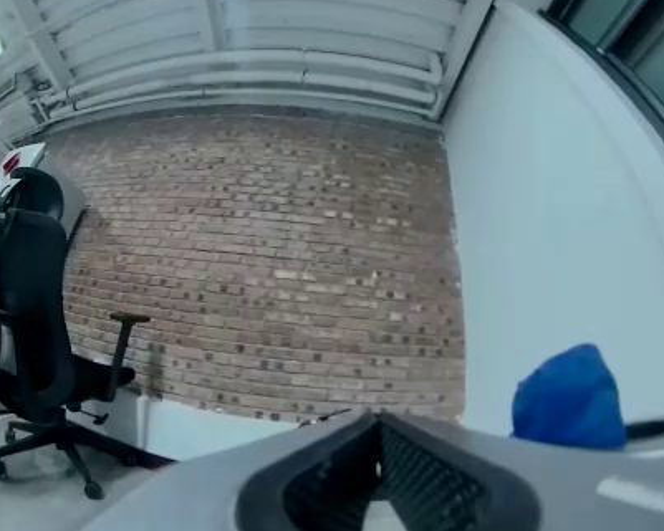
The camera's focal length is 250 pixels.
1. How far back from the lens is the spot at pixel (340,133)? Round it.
From the lens, the spot at pixel (340,133) is about 167 cm away.
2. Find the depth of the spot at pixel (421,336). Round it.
The spot at pixel (421,336) sits 116 cm from the camera.
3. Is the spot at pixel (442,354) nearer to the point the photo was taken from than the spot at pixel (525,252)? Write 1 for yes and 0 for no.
0
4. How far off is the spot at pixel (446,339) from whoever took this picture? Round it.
In this image, the depth of the spot at pixel (446,339) is roughly 115 cm.
